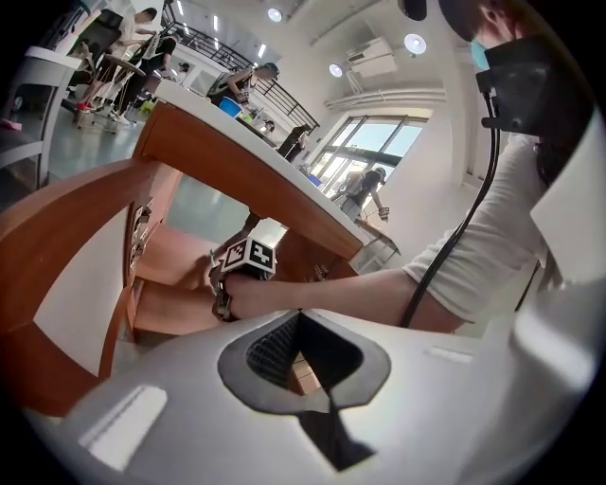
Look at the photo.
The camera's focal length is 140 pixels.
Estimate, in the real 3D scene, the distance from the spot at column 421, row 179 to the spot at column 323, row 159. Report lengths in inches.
Approximately 135.9 inches
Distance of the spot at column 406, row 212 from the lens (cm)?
Approximately 210.5 centimeters
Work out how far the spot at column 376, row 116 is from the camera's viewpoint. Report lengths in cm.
Approximately 359.0 centimeters
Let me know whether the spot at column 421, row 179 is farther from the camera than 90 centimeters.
Yep
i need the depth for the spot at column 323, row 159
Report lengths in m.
Approximately 4.666 meters
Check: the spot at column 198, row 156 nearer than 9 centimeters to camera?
Nope
